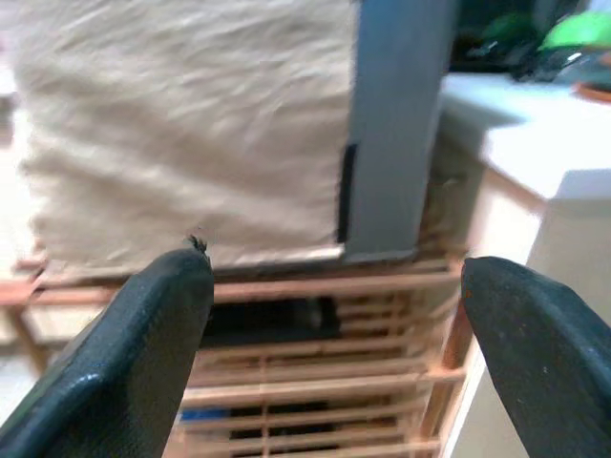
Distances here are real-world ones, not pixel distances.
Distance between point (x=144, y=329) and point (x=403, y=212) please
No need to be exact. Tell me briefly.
41 centimeters

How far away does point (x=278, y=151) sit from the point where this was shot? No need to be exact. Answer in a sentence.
The camera is 36 centimeters from point (x=278, y=151).

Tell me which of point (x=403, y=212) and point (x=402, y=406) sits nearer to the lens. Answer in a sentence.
I'd say point (x=403, y=212).

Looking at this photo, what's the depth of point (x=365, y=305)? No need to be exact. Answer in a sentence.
I'd estimate 67 centimeters.

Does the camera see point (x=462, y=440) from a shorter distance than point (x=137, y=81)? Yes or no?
no

